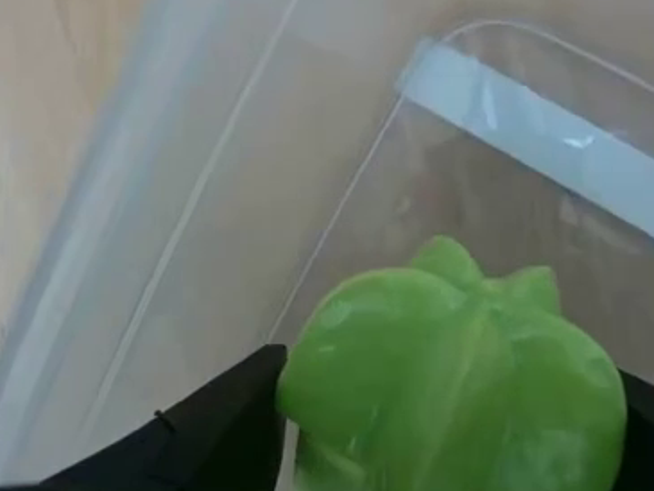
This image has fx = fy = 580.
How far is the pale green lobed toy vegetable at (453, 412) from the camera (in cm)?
8.2
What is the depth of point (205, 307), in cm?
12.5
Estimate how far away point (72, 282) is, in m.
0.130
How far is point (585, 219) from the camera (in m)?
0.110
